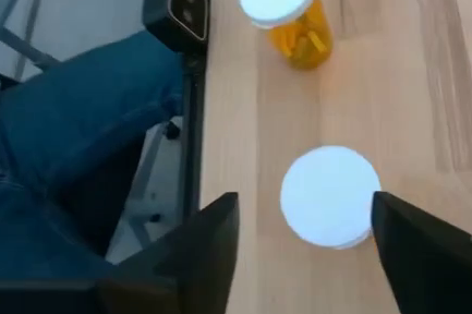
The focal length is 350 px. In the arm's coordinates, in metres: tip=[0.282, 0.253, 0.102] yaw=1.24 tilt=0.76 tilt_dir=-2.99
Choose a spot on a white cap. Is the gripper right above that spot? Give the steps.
White cap: pixel (330, 184)
Spot straight below the gripper: (339, 218)
Error right in the image ≈ -0.004 m
Error up in the image ≈ 0.015 m
Image right, in the arm's axes = (cos(yaw), sin(yaw)) = (cos(1.24), sin(1.24)) = (0.325, 0.946)
Image up, in the arm's axes = (-sin(yaw), cos(yaw)) = (-0.946, 0.325)
Move = error right × image right + error up × image up = -0.004 × (0.325, 0.946) + 0.015 × (-0.946, 0.325) = (-0.015, 0.001) m
Goal = tip + move = (0.282, 0.253) + (-0.015, 0.001) = (0.267, 0.254) m
Length of the move = √((-0.015)² + 0.001²) = 0.015 m
Lined up (within 0.02 m)? 0.015 < 0.02, so yes
